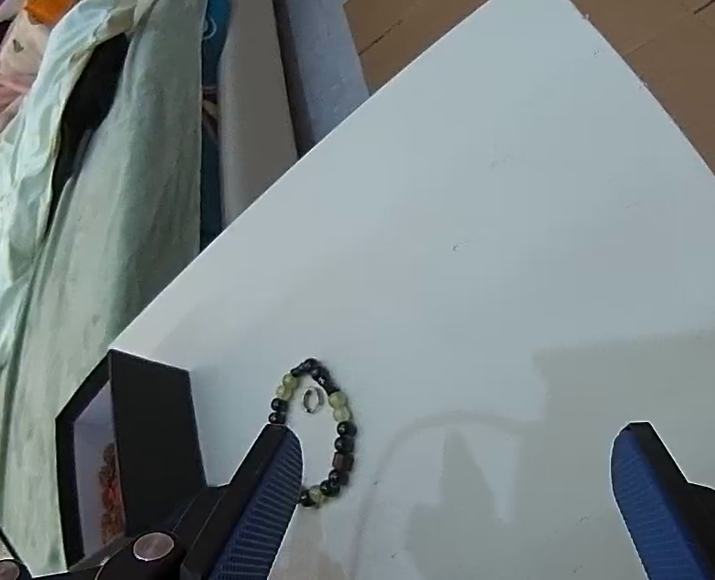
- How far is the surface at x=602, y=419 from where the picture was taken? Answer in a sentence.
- The distance between the lens and the surface at x=602, y=419 is 16.9 cm.
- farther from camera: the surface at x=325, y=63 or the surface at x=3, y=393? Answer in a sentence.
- Of the surface at x=325, y=63 and the surface at x=3, y=393, the more distant from the viewpoint is the surface at x=325, y=63.
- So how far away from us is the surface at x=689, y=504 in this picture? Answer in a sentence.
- Along the camera's viewing axis, the surface at x=689, y=504 is 7.8 cm out.
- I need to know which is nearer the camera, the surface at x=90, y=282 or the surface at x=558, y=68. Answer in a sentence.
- Looking at the surface at x=90, y=282 and the surface at x=558, y=68, what sits nearer the lens is the surface at x=558, y=68.
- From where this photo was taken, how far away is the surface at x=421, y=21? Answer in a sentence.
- From the viewpoint of this photo, the surface at x=421, y=21 is 103.6 cm away.
